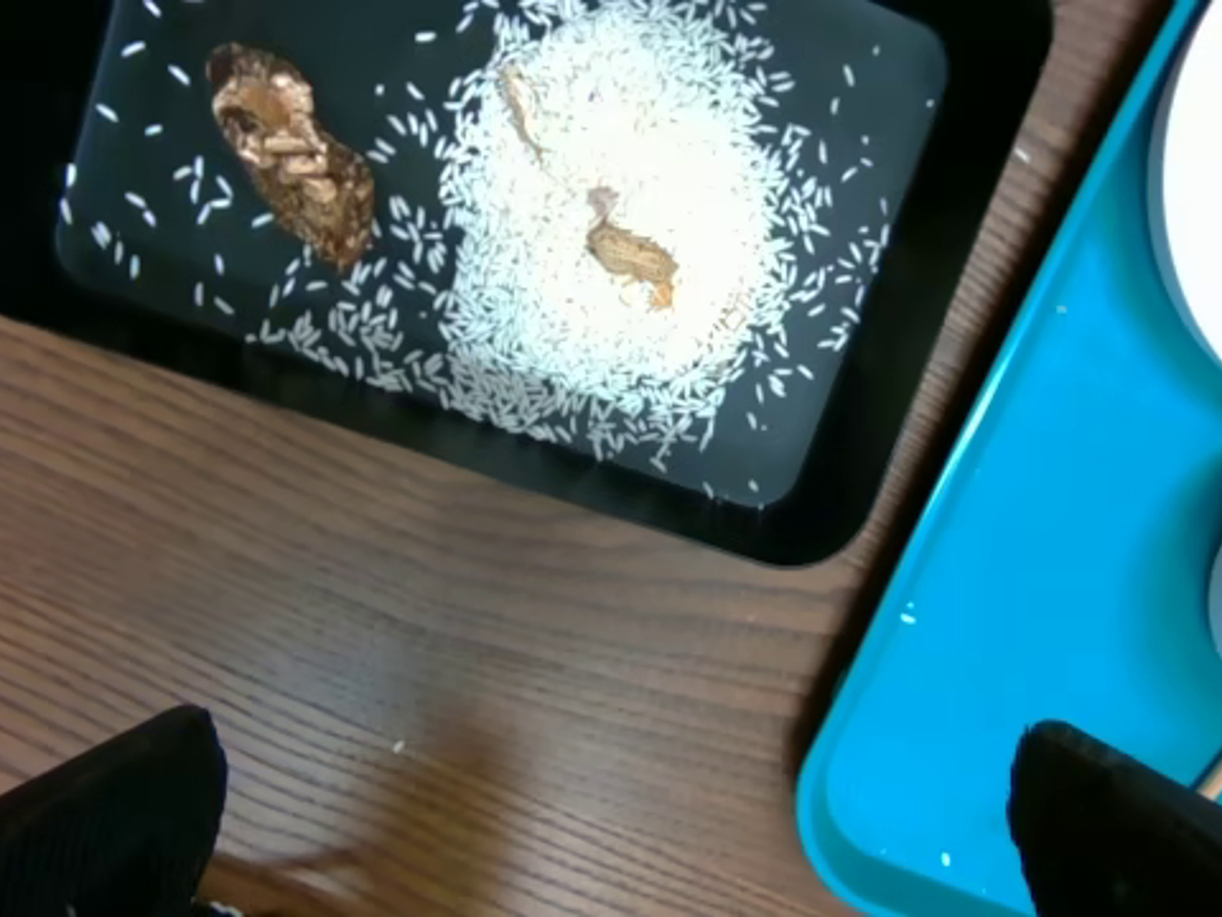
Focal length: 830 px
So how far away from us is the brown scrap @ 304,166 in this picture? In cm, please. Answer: 22.9 cm
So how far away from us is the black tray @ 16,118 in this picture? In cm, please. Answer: 22.3 cm
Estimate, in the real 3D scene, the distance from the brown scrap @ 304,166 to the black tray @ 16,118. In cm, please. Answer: 7.8 cm
